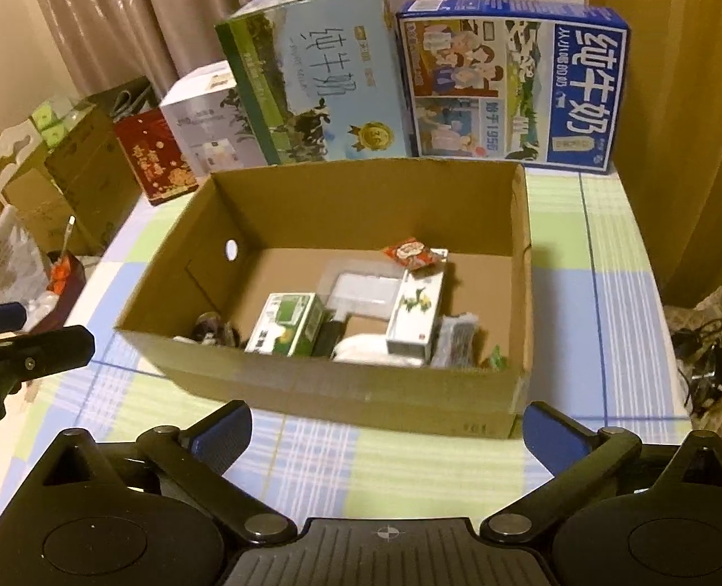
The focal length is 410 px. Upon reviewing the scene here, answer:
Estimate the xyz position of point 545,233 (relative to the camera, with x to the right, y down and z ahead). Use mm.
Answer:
(212, -70, 446)

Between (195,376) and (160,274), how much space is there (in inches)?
4.07

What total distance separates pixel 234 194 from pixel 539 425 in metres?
0.421

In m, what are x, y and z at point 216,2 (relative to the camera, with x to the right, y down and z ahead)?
(-0.515, -1.002, 1.119)

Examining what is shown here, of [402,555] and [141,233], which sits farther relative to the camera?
[141,233]

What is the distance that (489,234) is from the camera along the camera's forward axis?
1.361 ft

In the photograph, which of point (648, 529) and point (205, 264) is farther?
point (205, 264)

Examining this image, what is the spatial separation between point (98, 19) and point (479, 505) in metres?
1.982

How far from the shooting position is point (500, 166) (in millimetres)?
343

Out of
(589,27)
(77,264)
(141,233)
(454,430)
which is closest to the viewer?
(454,430)

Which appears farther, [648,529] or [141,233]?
[141,233]

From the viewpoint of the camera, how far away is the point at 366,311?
16.59 inches

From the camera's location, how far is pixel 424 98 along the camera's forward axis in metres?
0.489

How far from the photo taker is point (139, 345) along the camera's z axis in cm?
32.4

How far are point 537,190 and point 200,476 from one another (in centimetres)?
52.3

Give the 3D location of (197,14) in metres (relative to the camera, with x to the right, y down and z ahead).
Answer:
(-0.610, -1.009, 1.176)

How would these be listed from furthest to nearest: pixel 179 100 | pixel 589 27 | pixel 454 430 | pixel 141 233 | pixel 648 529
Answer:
pixel 141 233 > pixel 179 100 > pixel 589 27 > pixel 454 430 > pixel 648 529

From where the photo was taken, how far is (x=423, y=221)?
0.423 m

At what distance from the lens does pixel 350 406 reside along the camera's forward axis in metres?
0.314

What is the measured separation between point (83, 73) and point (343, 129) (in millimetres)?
1712

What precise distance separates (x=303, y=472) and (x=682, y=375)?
2.144 ft

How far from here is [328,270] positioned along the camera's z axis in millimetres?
458

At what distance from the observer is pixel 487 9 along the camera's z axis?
380 mm
